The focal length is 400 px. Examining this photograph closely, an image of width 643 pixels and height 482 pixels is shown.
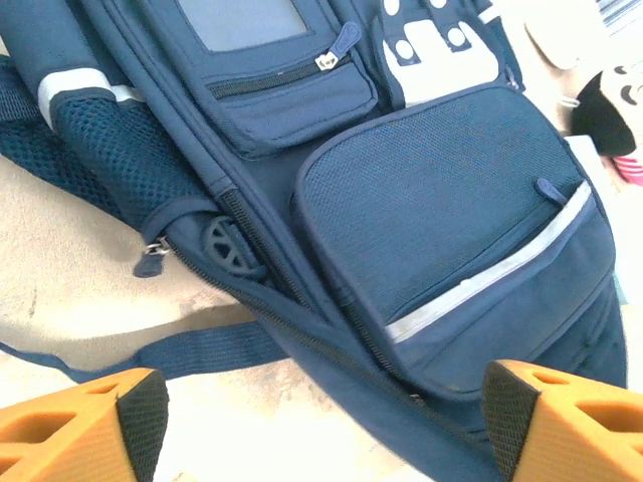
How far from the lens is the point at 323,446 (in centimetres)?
24.3

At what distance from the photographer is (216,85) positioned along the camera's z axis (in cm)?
20.3

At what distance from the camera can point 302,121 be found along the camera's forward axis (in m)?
0.224

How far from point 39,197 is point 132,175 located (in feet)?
0.249

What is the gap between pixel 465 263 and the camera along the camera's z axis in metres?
0.233

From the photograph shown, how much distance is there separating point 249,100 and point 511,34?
0.442 m

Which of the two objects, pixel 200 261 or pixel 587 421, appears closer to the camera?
pixel 587 421

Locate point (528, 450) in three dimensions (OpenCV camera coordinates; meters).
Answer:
(0.040, 0.040, 0.074)

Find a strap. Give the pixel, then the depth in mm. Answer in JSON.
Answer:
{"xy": [191, 351], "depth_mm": 215}

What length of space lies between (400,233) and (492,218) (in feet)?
0.254

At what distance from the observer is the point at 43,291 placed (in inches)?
7.72

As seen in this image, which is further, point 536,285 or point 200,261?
point 536,285

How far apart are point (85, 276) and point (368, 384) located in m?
0.155

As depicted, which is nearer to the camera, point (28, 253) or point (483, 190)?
point (28, 253)

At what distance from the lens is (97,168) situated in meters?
0.169

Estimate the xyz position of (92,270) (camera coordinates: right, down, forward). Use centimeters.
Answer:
(-12.0, 1.6, 20.9)

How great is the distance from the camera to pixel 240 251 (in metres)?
0.181

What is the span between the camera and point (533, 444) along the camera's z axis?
7.3 centimetres
